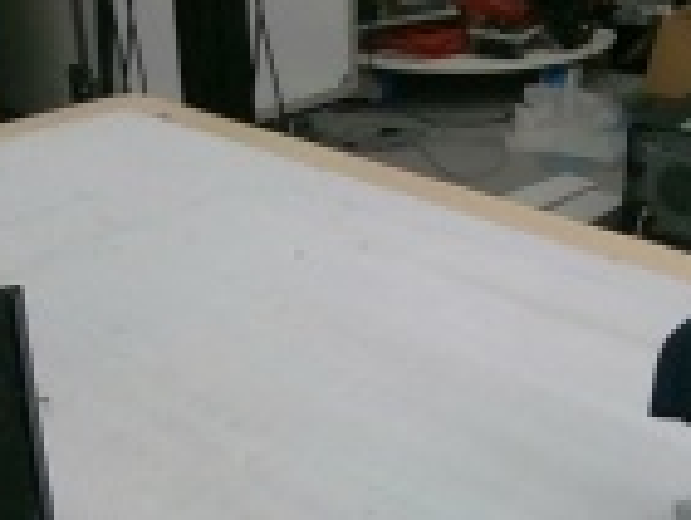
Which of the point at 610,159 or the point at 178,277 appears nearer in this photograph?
the point at 178,277

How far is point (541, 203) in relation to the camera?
1918 millimetres

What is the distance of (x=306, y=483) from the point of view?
34.8cm

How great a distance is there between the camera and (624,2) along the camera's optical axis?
135.03 inches

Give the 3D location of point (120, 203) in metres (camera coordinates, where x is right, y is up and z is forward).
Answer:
(-0.121, 0.030, 0.591)

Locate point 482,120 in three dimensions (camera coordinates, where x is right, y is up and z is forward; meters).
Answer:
(0.392, 0.393, 2.997)

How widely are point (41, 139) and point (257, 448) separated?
393 mm

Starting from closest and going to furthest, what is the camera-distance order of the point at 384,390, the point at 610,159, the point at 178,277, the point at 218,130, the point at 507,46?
the point at 384,390
the point at 178,277
the point at 218,130
the point at 610,159
the point at 507,46

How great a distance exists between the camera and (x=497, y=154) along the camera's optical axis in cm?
274.0

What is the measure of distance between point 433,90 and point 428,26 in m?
0.21

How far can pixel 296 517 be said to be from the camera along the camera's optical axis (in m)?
0.33

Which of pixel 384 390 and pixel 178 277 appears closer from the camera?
pixel 384 390

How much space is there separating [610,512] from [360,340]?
0.14 metres

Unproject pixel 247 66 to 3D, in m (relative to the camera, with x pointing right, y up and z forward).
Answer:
(-0.142, 0.286, 1.599)

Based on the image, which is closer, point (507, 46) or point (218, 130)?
point (218, 130)

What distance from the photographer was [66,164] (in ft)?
2.13

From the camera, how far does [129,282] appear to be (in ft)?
1.63

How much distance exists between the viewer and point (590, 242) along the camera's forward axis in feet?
1.76

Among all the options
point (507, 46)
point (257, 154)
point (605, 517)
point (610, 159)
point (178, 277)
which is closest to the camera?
point (605, 517)

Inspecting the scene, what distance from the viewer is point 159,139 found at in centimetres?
69.3

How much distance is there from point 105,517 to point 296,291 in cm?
16.7

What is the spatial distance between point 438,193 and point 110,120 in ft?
0.79

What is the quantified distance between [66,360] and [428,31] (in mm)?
2805
